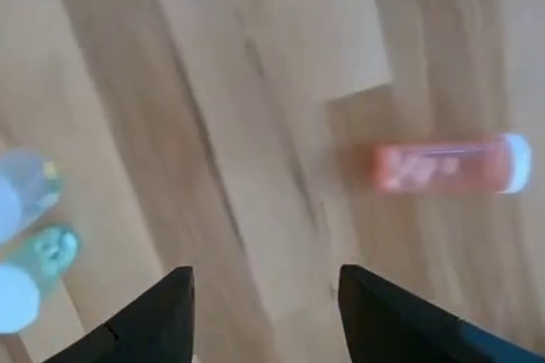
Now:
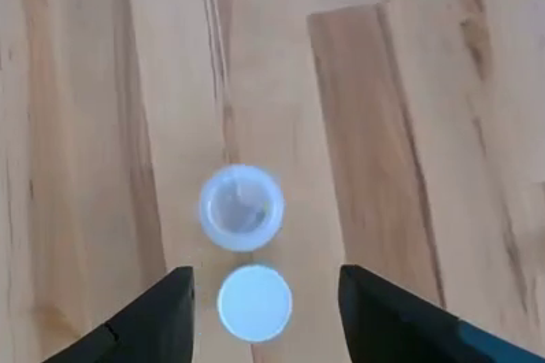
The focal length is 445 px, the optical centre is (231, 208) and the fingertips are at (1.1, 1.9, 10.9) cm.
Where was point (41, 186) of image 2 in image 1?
out of view
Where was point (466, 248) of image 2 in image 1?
[254, 180]
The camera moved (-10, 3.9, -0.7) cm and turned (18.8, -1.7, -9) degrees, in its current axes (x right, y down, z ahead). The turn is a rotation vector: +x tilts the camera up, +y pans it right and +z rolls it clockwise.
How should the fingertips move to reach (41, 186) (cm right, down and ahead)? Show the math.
Match in image 1: out of view, so can't triangulate
Estimated depth ~ 22.7 cm
Right of the camera = (x - centre x) * depth / focal length = (41 - 231) * 22.7 / 445 = -9.7 cm
Down from the camera = (y - centre y) * depth / focal length = (186 - 208) * 22.7 / 445 = -1.1 cm
From the fingertips = (right, down, depth) - fingertips = (-9.7, -1.1, 22.7) - (1.1, 1.9, 10.9) = (-10.8, -3.0, 11.8) cm
Would closing now pinch that exact spot? no
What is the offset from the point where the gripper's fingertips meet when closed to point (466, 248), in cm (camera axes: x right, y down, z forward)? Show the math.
Match in image 1: (254, 180)
Lens distortion: small
Corrected for the turn = (254, 180) rotated by (-18.8, 1.7, 9) degrees = (261, 334)
Shift in x = 261 - 466 = -205 px
Pixels from centre = 261 - 231 = 30 px
Depth = (focal length * move right - pixels from centre * move ahead) / shift = (445 * (-10) - 30 * (-0.7)) / (-205) = (-4450 - (-21)) / (-205) = -4429 / (-205) = 21.6 cm
Right of the camera = (x - centre x) * depth / focal length = (466 - 231) * 21.6 / 445 = 11.4 cm
Down from the camera = (y - centre y) * depth / focal length = (248 - 208) * 21.6 / 445 = 1.9 cm
From the fingertips = (right, down, depth) - fingertips = (11.4, 1.9, 21.6) - (1.1, 1.9, 10.9) = (10.3, 0.0, 10.7) cm
Would closing now pinch that exact spot? no
